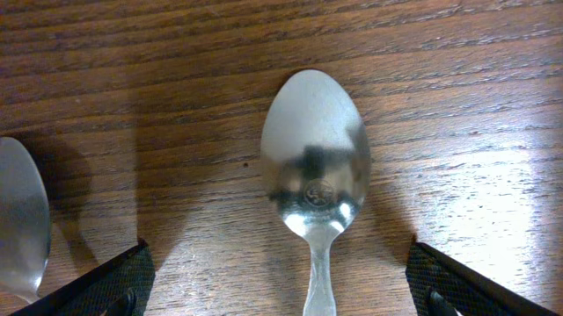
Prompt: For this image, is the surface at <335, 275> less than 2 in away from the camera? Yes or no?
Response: No.

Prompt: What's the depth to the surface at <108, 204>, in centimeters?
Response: 8.8 cm.

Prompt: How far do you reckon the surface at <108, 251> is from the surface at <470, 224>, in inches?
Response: 4.7 in.

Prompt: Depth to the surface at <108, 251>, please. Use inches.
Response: 3.8 in.

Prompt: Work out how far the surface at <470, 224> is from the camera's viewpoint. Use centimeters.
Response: 9.2 cm.

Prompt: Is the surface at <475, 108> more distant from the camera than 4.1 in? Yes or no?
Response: No.

